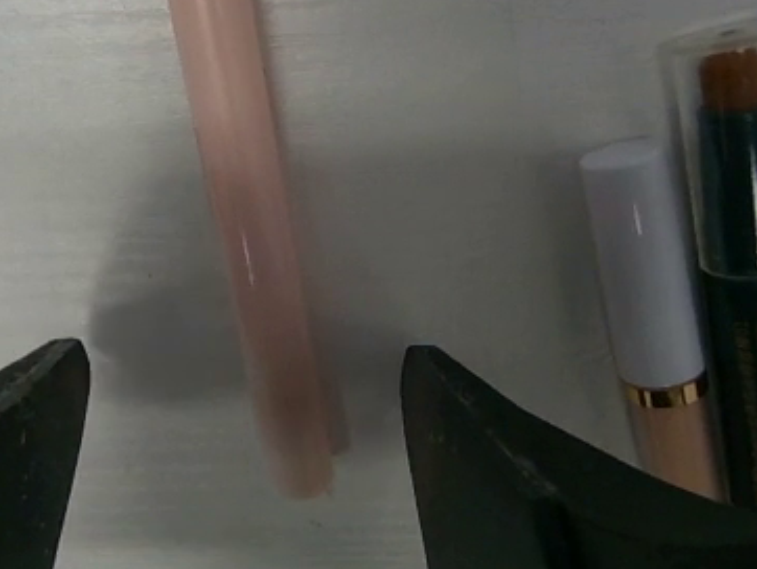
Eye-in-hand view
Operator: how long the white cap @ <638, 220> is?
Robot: 4.1 centimetres
